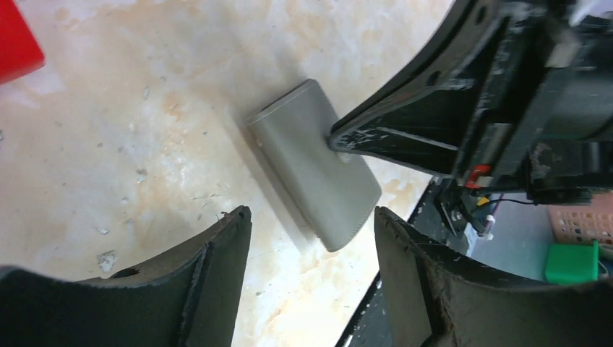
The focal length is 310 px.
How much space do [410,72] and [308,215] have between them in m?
0.11

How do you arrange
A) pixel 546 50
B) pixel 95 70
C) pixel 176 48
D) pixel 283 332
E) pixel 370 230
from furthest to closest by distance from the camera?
1. pixel 370 230
2. pixel 283 332
3. pixel 176 48
4. pixel 95 70
5. pixel 546 50

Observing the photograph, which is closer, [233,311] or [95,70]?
[233,311]

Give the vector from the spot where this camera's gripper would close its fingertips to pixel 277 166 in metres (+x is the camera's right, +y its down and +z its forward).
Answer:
(-0.021, -0.024, 0.049)

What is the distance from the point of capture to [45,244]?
0.13 metres

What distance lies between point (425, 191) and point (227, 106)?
25.0 centimetres

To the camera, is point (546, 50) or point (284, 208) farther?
point (284, 208)

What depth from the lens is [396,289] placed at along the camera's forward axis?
0.358 ft

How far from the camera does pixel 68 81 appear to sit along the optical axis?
0.458 feet

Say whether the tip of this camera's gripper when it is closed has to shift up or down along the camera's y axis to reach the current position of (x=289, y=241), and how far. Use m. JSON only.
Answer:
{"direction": "down", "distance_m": 0.028}

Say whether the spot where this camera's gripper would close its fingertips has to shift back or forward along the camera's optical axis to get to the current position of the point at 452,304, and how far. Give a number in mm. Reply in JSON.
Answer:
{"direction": "back", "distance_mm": 84}

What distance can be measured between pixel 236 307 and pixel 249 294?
74mm

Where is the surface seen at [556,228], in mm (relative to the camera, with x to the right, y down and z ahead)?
(566, 126, 711)

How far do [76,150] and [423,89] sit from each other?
0.17m

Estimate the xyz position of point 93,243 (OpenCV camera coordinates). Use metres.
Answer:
(-0.100, 0.032, 0.142)

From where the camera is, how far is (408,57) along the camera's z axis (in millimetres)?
345

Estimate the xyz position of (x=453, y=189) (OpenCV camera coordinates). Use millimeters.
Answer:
(171, 20, 375)

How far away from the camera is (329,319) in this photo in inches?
9.41

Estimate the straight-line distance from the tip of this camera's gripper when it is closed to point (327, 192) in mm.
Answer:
63

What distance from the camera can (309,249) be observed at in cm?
23.0

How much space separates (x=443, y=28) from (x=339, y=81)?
11.4 cm

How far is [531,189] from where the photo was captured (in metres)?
0.34

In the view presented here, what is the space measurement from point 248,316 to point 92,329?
0.16 meters

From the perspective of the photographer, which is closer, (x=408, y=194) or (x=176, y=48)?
(x=176, y=48)

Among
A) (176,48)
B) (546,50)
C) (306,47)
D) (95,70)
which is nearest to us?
(546,50)

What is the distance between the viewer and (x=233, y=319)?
0.12m

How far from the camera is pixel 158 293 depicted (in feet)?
0.21
